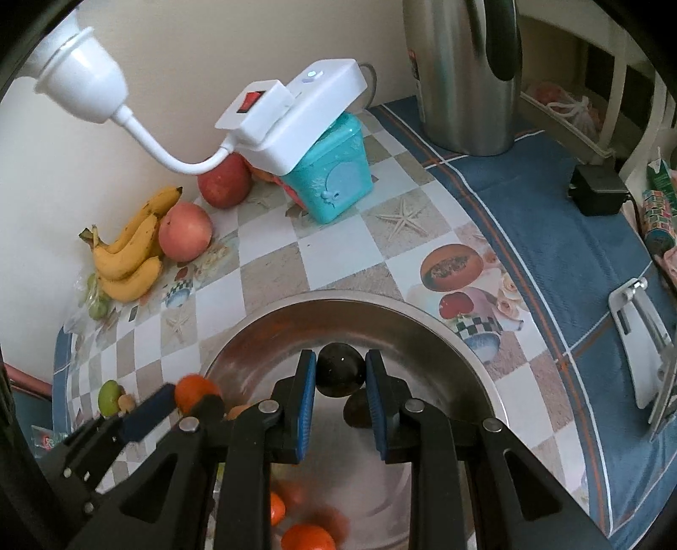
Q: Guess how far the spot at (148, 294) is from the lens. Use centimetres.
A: around 29.8cm
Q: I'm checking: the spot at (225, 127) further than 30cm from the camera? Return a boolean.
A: false
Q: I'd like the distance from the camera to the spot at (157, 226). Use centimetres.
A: around 26.9cm
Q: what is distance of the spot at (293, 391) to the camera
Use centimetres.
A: around 8.7cm
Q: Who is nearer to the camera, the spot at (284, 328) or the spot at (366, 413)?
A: the spot at (366, 413)
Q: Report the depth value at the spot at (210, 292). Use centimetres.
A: around 25.4cm
